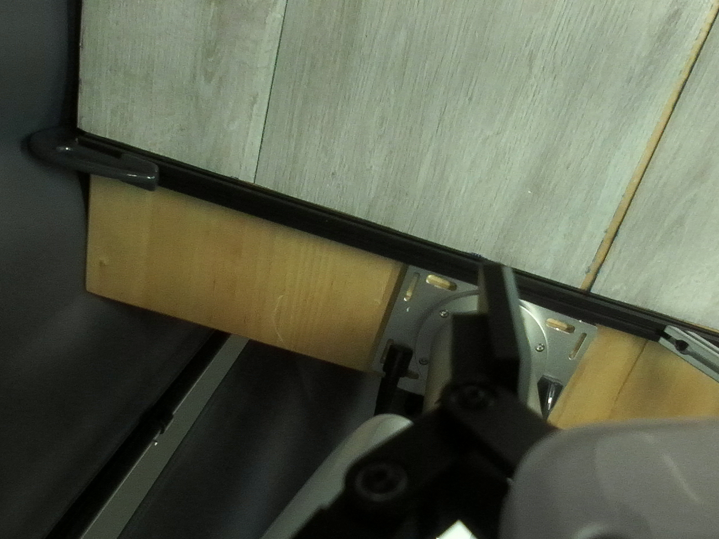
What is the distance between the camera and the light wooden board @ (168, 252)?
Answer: about 549mm
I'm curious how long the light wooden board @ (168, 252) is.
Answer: about 285mm
